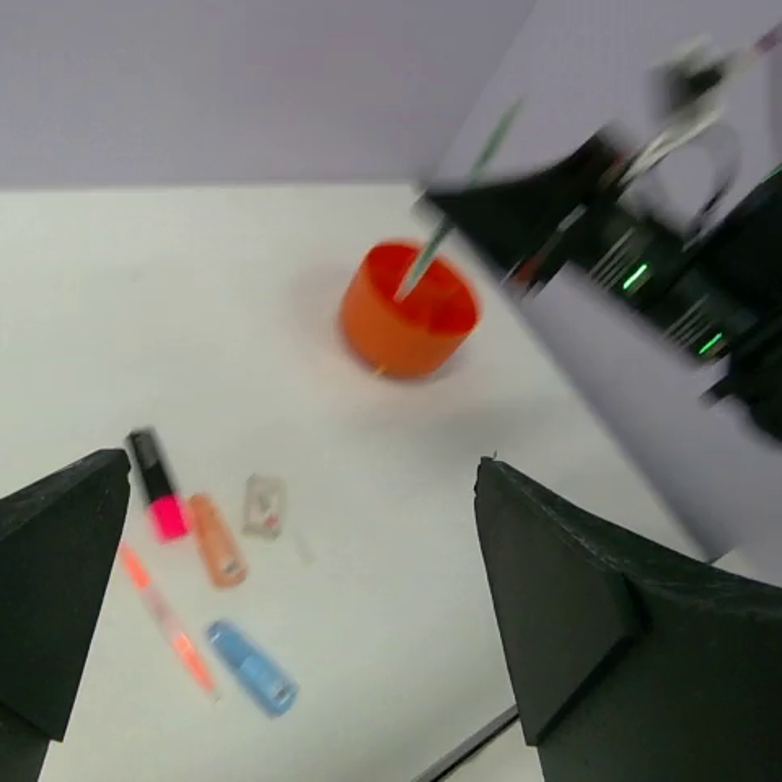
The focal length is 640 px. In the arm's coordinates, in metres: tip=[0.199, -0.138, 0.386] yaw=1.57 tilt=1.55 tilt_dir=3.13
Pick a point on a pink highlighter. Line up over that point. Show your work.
Pink highlighter: pixel (166, 512)
Where the gripper would land: (107, 743)
Error right in the picture: about 0.012 m
Error up in the picture: about 0.173 m
Picture right, in the arm's axes = (cos(yaw), sin(yaw)) = (cos(1.57), sin(1.57)) = (0.001, 1.000)
Picture up, in the arm's axes = (-sin(yaw), cos(yaw)) = (-1.000, 0.001)
Move = error right * picture right + error up * picture up = 0.012 * (0.001, 1.000) + 0.173 * (-1.000, 0.001) = (-0.173, 0.012) m
Target = tip + move = (0.199, -0.138) + (-0.173, 0.012) = (0.026, -0.126) m
Length of the move = sqrt((-0.173)^2 + 0.012^2) = 0.173 m
Already lined up (within 0.02 m)? 0.173 >= 0.02, so no
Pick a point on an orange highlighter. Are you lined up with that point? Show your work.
Orange highlighter: pixel (220, 554)
Where the gripper would land: (107, 743)
Error right in the picture: about 0.061 m
Error up in the picture: about 0.144 m
Picture right, in the arm's axes = (cos(yaw), sin(yaw)) = (cos(1.57), sin(1.57)) = (0.001, 1.000)
Picture up, in the arm's axes = (-sin(yaw), cos(yaw)) = (-1.000, 0.001)
Move = error right * picture right + error up * picture up = 0.061 * (0.001, 1.000) + 0.144 * (-1.000, 0.001) = (-0.144, 0.061) m
Target = tip + move = (0.199, -0.138) + (-0.144, 0.061) = (0.055, -0.077) m
Length of the move = sqrt((-0.144)^2 + 0.061^2) = 0.156 m
Lined up (within 0.02 m)? 0.156 >= 0.02, so no
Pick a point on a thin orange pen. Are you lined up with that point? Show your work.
Thin orange pen: pixel (152, 595)
Where the gripper would land: (107, 743)
Error right in the picture: about 0.013 m
Error up in the picture: about 0.106 m
Picture right, in the arm's axes = (cos(yaw), sin(yaw)) = (cos(1.57), sin(1.57)) = (0.001, 1.000)
Picture up, in the arm's axes = (-sin(yaw), cos(yaw)) = (-1.000, 0.001)
Move = error right * picture right + error up * picture up = 0.013 * (0.001, 1.000) + 0.106 * (-1.000, 0.001) = (-0.106, 0.013) m
Target = tip + move = (0.199, -0.138) + (-0.106, 0.013) = (0.093, -0.125) m
Length of the move = sqrt((-0.106)^2 + 0.013^2) = 0.107 m
Lined up (within 0.02 m)? 0.107 >= 0.02, so no
